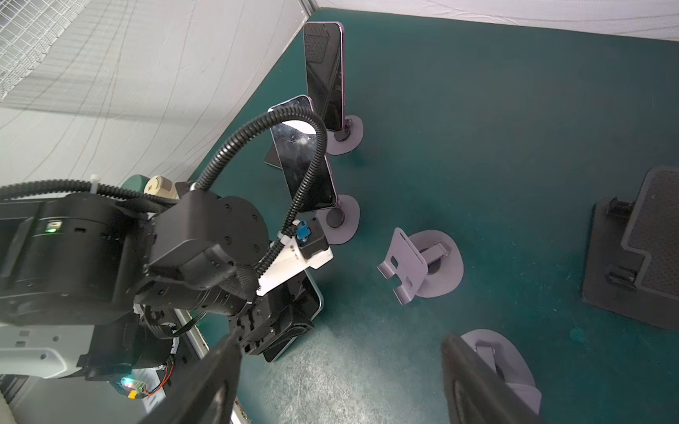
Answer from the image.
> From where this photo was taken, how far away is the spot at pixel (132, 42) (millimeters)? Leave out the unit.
508
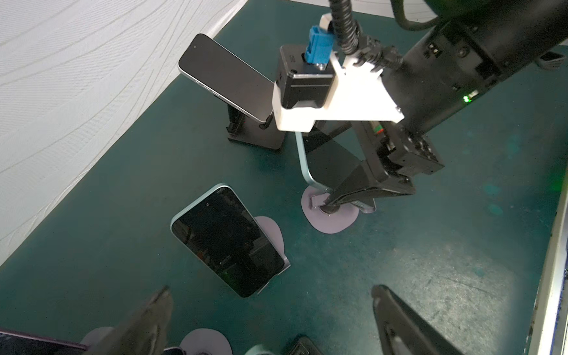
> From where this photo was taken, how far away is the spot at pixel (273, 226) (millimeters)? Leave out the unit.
343
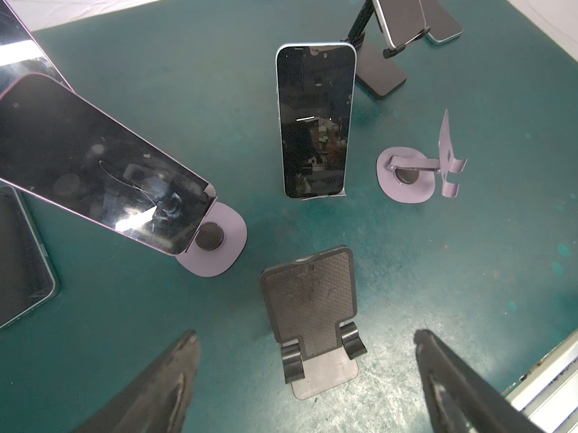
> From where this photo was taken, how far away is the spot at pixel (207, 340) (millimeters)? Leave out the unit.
270
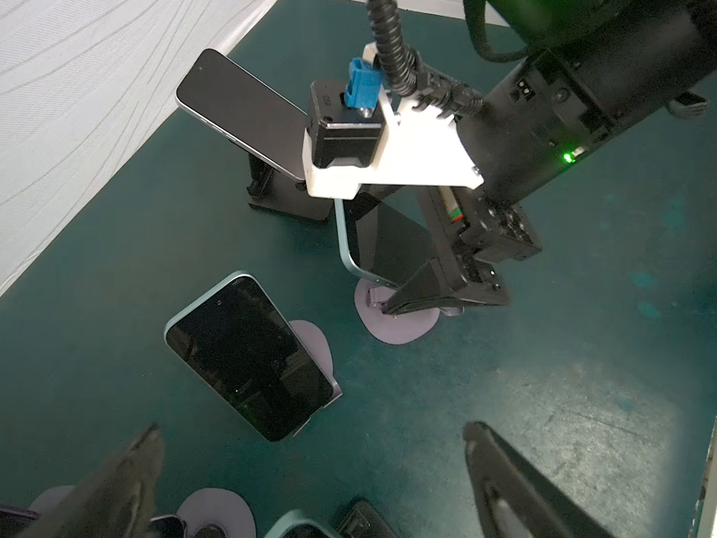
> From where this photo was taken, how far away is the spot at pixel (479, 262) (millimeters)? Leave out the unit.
199
